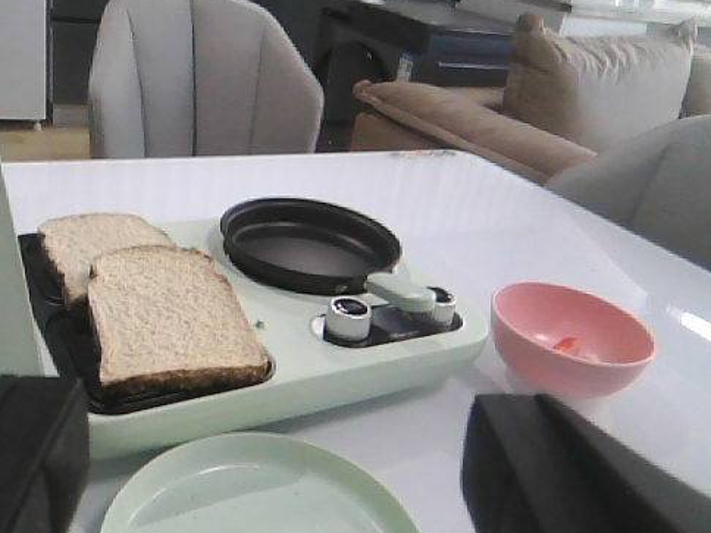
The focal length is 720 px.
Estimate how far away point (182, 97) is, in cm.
147.6
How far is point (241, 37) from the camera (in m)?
1.481
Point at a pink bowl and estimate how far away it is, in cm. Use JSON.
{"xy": [576, 359], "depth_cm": 55.4}
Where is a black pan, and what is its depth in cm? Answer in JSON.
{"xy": [304, 245], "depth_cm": 67.7}
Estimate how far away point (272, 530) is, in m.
0.430
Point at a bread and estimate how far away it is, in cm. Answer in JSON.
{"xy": [174, 332], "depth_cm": 47.4}
